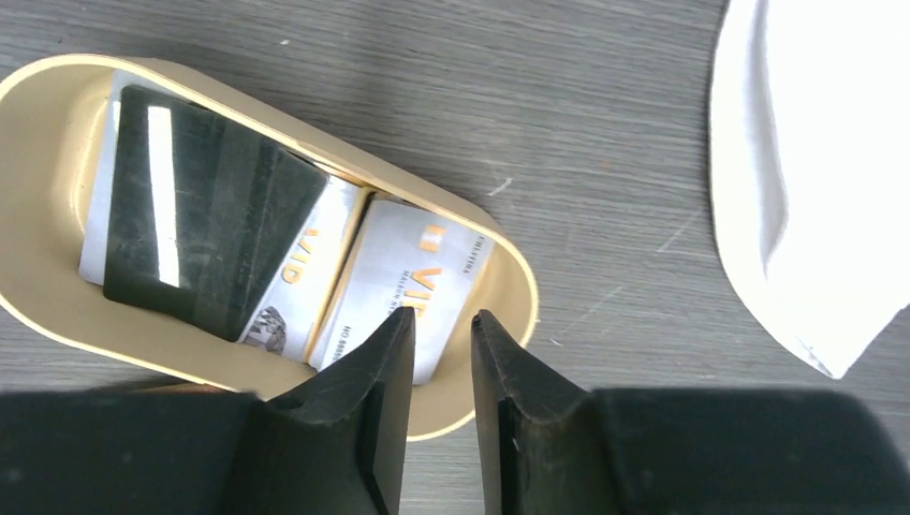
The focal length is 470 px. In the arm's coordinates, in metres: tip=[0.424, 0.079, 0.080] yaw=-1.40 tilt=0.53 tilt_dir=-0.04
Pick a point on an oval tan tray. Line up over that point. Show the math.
Oval tan tray: at (55, 90)
Where the gripper would land: (428, 268)
Gap right in the picture ≈ -0.119 m
Gap up in the picture ≈ 0.069 m
Picture right, in the arm's axes = (cos(yaw), sin(yaw)) = (cos(-1.40), sin(-1.40)) = (0.170, -0.985)
Picture up, in the arm's axes = (-sin(yaw), cos(yaw)) = (0.985, 0.170)
Move = gap right * picture right + gap up * picture up = -0.119 * (0.170, -0.985) + 0.069 * (0.985, 0.170) = (0.048, 0.129) m
Target = tip + move = (0.424, 0.079) + (0.048, 0.129) = (0.472, 0.208) m
Length of the move = sqrt(0.048^2 + 0.129^2) = 0.138 m
Lined up before moving (within 0.02 m)? 0.138 >= 0.02, so no
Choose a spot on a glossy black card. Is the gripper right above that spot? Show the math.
Glossy black card: at (216, 193)
Where the gripper would land: (428, 268)
Gap right in the picture ≈ -0.078 m
Gap up in the picture ≈ 0.034 m
Picture right, in the arm's axes = (cos(yaw), sin(yaw)) = (cos(-1.40), sin(-1.40)) = (0.170, -0.985)
Picture up, in the arm's axes = (-sin(yaw), cos(yaw)) = (0.985, 0.170)
Move = gap right * picture right + gap up * picture up = -0.078 * (0.170, -0.985) + 0.034 * (0.985, 0.170) = (0.020, 0.083) m
Target = tip + move = (0.424, 0.079) + (0.020, 0.083) = (0.444, 0.162) m
Length of the move = sqrt(0.020^2 + 0.083^2) = 0.085 m
Lined up (within 0.02 m)? 0.085 >= 0.02, so no
